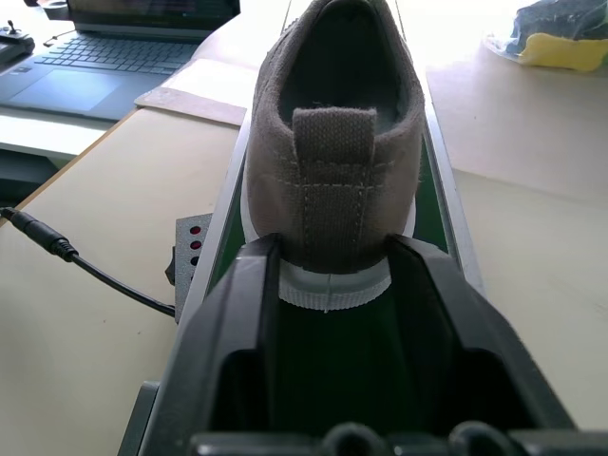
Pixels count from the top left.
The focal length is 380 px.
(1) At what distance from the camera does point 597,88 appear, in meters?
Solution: 0.33 meters
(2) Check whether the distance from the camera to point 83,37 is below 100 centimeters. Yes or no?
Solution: yes
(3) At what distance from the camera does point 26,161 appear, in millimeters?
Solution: 461 millimeters
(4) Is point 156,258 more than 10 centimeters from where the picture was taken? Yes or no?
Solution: yes
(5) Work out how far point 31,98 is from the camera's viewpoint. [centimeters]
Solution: 51 centimeters
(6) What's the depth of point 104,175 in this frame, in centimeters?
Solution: 26 centimeters
